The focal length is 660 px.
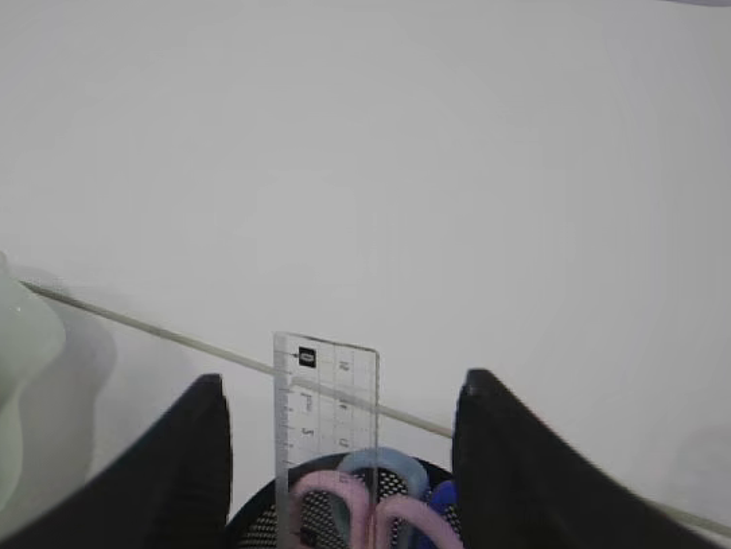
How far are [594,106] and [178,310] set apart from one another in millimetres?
361

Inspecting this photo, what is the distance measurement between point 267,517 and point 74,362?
20.5 cm

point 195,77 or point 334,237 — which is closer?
point 334,237

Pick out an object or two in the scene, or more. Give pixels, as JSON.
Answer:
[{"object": "clear ruler", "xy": [327, 411]}]

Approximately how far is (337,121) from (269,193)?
3.99 inches

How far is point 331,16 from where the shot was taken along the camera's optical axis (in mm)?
648

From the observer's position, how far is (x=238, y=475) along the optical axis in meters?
0.295

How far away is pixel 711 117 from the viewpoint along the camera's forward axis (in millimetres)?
515

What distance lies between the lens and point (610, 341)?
35.2cm

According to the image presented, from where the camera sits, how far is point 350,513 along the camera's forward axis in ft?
0.545

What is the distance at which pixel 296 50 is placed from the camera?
0.594 meters

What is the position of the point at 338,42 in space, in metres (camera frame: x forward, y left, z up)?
(0.606, 0.025, 0.215)

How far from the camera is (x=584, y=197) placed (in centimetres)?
44.0

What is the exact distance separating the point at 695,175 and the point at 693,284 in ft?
0.368

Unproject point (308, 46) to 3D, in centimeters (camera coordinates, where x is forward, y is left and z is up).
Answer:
(60.0, 5.2, 21.0)

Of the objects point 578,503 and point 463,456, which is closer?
point 578,503

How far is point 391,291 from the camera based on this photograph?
376 millimetres

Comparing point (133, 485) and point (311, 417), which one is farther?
point (311, 417)
